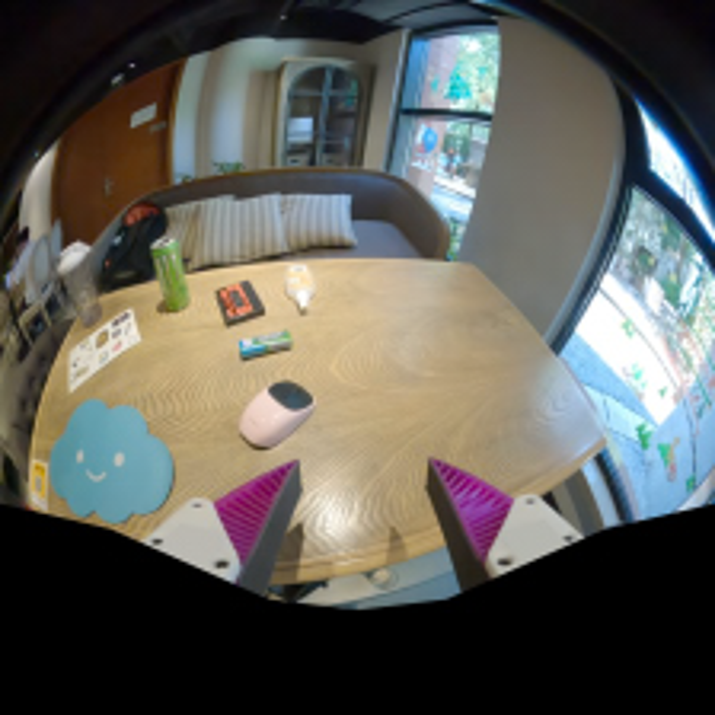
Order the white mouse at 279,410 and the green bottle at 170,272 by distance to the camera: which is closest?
The white mouse.
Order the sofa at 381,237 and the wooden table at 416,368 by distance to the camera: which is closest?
The wooden table.
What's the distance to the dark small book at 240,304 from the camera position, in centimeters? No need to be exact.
About 49 cm.
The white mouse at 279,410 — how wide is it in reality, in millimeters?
About 62 mm.
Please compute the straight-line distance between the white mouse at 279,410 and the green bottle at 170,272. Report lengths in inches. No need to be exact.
About 14 in.
